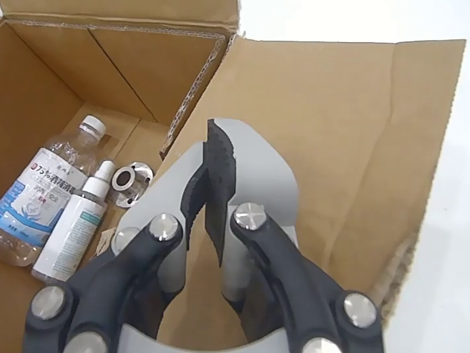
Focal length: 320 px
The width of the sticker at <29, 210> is 5.8 cm.
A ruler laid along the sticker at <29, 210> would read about 8.8 cm.
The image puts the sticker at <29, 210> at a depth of 31.9 cm.
